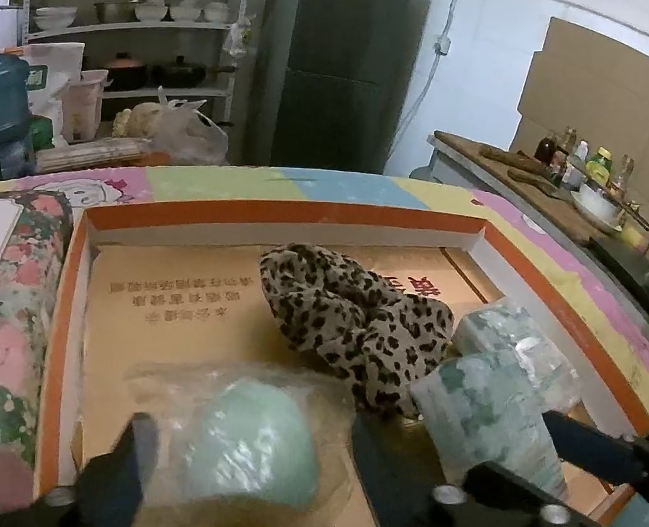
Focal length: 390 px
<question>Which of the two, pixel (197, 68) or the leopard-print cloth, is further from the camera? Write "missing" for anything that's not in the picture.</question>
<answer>Pixel (197, 68)</answer>
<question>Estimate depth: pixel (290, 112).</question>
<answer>174.6 cm</answer>
